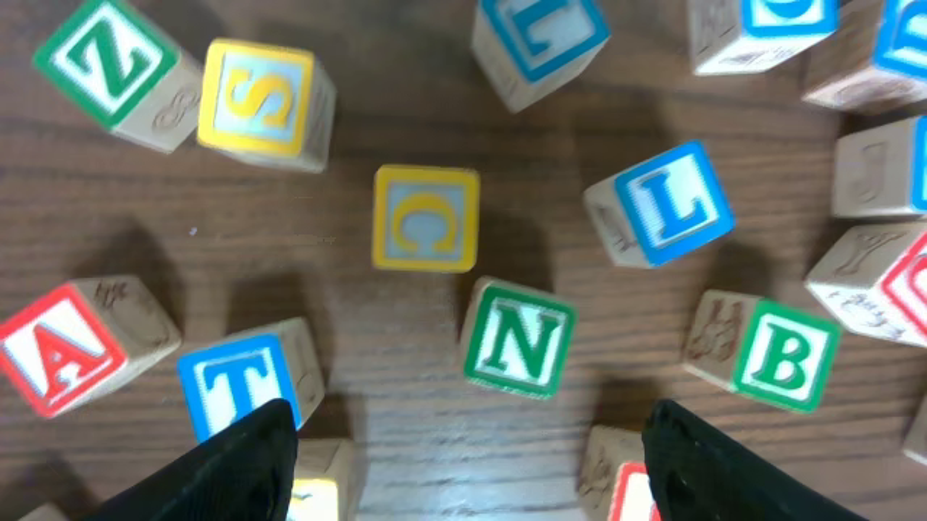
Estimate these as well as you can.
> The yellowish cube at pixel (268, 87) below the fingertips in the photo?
no
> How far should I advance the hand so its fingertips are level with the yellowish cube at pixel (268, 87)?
7.1cm
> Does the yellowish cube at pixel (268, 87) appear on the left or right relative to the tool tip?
left
